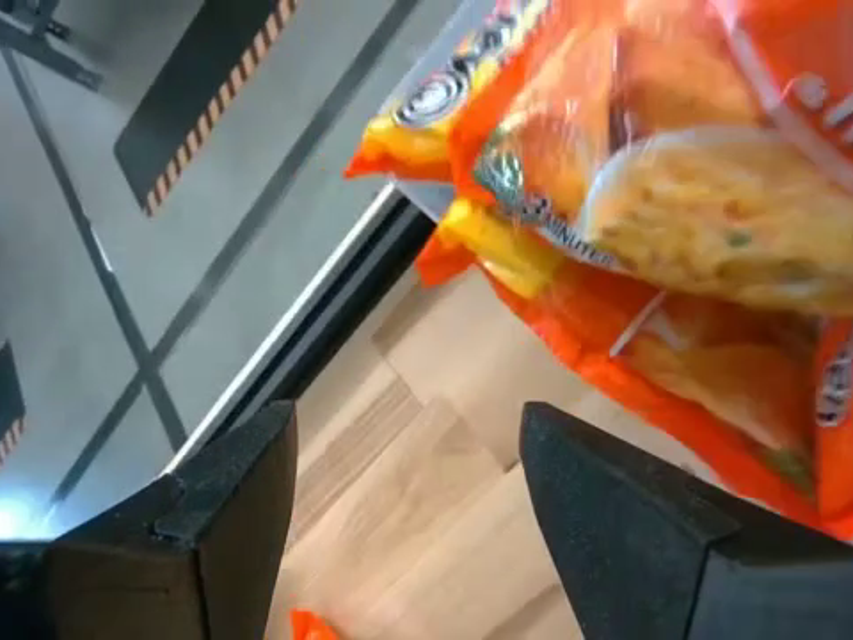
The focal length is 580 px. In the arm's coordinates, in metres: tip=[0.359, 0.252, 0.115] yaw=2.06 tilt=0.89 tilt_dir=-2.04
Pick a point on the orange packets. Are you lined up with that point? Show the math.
Orange packets: pixel (709, 212)
Going straight down, the gripper lands at: (590, 472)
Offset right in the picture ≈ 0.055 m
Offset up in the picture ≈ 0.034 m
Picture right, in the arm's axes = (cos(yaw), sin(yaw)) = (cos(2.06), sin(2.06)) = (-0.470, 0.883)
Picture up, in the arm's axes = (-sin(yaw), cos(yaw)) = (-0.883, -0.470)
Move = offset right × picture right + offset up × picture up = 0.055 × (-0.470, 0.883) + 0.034 × (-0.883, -0.470) = (-0.056, 0.033) m
Goal = tip + move = (0.359, 0.252) + (-0.056, 0.033) = (0.303, 0.285) m
Length of the move = √((-0.056)² + 0.033²) = 0.065 m
Lined up (within 0.02 m)? 0.065 ≥ 0.02, so no
